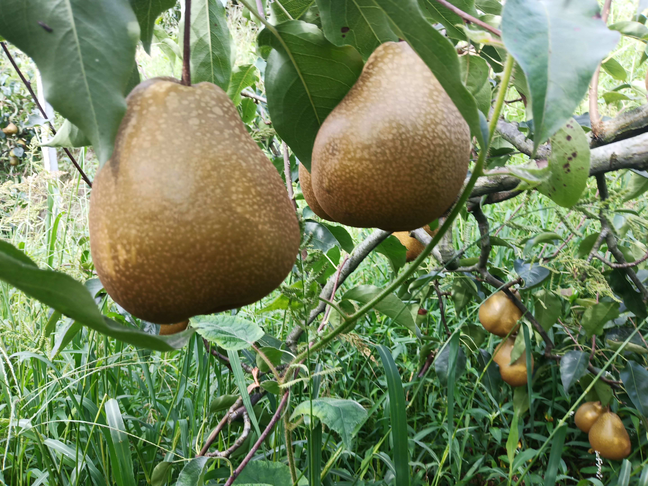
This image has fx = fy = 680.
Hey, how wide's the ripe pear at pixel (x=188, y=208)? (Unit: cm)
Answer:
8.8 cm.
Q: distance between the ripe pear at pixel (x=188, y=208) and the large green leaf at pixel (x=305, y=82)? (Unit: cm)
Answer:
11.6 cm.
